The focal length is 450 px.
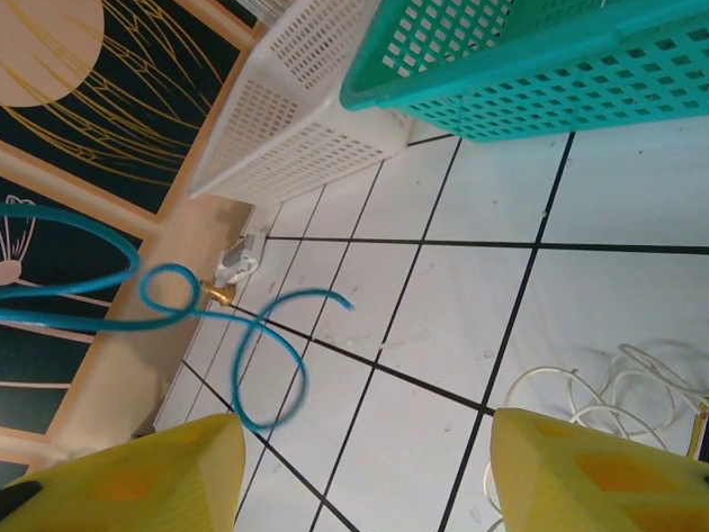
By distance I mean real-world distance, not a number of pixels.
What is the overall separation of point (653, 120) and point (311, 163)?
297 mm

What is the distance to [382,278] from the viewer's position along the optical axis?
364 mm

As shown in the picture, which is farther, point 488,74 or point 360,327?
point 360,327

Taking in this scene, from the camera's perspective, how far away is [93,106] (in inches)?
24.80

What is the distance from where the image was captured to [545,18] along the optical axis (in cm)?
33.6

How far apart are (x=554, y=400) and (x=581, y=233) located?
0.093 metres

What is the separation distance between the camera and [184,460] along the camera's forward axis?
70 millimetres

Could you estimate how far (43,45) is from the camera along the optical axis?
59.4 cm

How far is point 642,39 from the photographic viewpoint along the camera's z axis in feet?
0.547

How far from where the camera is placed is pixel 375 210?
16.33 inches

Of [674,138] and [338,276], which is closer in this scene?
[674,138]

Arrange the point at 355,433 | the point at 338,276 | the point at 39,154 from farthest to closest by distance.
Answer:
the point at 39,154 → the point at 338,276 → the point at 355,433

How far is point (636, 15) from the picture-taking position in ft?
0.467

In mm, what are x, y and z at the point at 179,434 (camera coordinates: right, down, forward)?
(-32, 31, 80)

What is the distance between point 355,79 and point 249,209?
0.488m

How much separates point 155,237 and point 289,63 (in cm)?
33.1

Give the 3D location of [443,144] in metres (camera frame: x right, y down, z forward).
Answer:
(0.075, -0.102, 0.375)

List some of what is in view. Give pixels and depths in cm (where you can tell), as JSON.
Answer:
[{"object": "blue cable", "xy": [260, 334]}, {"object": "white cable", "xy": [581, 396]}, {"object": "small brass-tipped fitting", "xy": [224, 296], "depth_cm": 59.0}]
